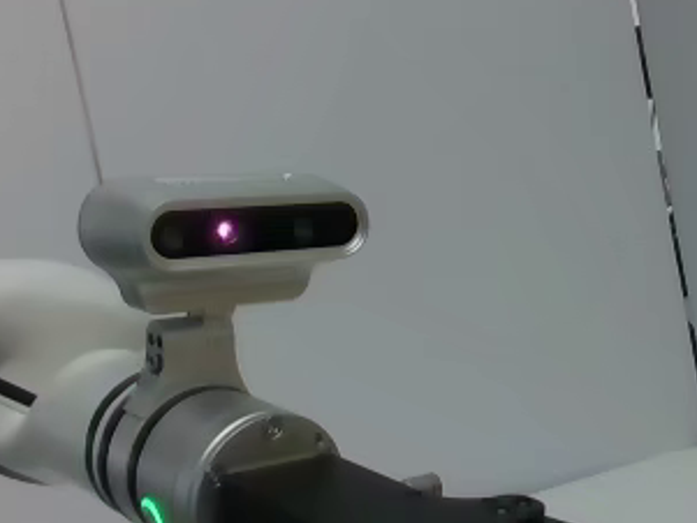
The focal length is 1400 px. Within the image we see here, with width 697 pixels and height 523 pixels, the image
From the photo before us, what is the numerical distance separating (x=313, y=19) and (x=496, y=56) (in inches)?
5.25

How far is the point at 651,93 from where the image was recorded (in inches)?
40.10

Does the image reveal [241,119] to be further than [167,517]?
Yes

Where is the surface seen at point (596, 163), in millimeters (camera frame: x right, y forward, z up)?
(180, 1012, 72)

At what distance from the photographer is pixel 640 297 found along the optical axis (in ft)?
3.369

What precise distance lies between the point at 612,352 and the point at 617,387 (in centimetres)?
2.6

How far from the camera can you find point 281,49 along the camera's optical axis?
37.15 inches

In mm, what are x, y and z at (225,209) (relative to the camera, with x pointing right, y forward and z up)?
(-40, 469, 17)

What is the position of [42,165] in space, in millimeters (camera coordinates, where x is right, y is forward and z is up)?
(-188, 905, 60)

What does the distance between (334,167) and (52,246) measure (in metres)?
0.189

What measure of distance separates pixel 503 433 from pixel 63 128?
1.206 ft

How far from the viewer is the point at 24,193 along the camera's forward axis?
0.902m

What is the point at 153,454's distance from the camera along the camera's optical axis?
47.9 centimetres

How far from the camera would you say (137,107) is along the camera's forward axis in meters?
0.920

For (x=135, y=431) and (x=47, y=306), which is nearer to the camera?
(x=135, y=431)

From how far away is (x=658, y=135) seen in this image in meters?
1.020

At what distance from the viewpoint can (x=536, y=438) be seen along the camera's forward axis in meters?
1.011

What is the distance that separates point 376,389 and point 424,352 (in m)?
0.043

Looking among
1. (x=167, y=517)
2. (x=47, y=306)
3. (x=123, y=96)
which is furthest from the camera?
(x=123, y=96)

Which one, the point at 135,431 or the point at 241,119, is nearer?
the point at 135,431

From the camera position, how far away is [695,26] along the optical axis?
37.13 inches

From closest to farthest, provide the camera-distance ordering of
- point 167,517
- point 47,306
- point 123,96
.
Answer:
point 167,517, point 47,306, point 123,96

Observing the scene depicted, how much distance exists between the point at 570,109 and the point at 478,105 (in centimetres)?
7.2
